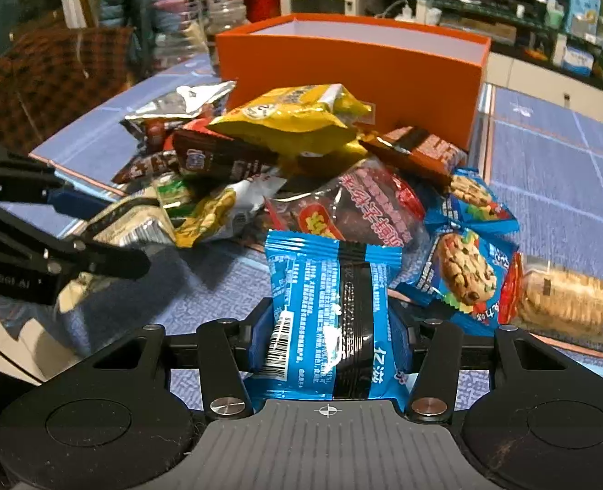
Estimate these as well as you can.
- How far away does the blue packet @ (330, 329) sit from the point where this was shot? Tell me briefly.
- 11.2 cm, roughly.
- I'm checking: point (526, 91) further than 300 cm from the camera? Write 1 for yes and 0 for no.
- 0
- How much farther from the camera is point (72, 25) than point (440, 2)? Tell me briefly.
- 20.4 cm more distance.
